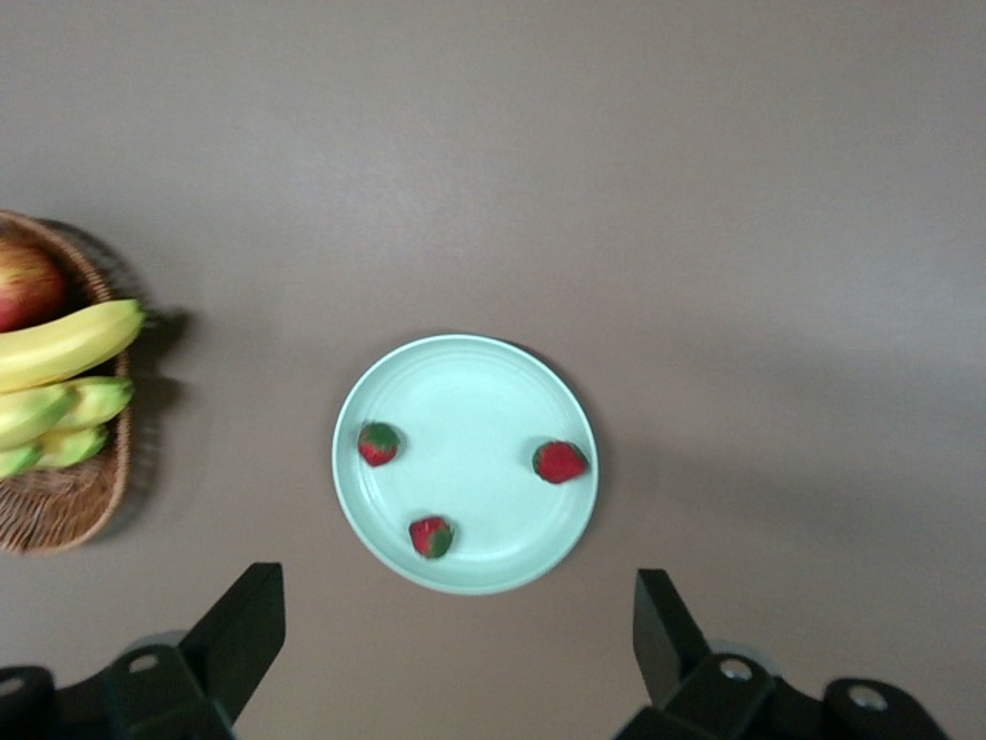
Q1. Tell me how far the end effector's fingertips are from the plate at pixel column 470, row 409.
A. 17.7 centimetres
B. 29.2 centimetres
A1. B

